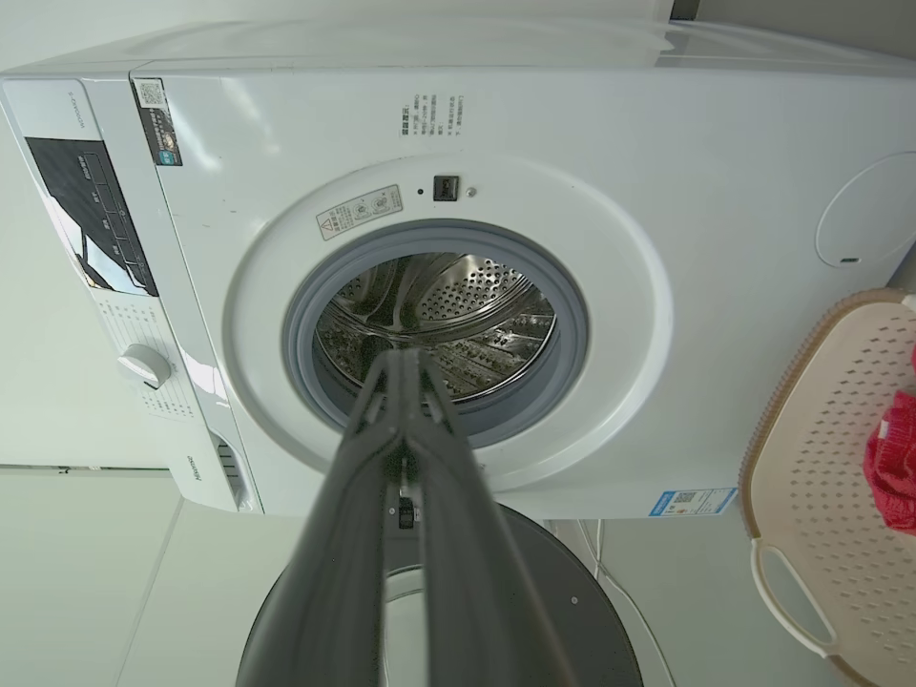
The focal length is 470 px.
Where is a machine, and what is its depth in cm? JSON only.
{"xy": [572, 201], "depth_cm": 42.2}
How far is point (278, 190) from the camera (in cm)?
39.9
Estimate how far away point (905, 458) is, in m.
0.377
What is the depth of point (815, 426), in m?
0.468
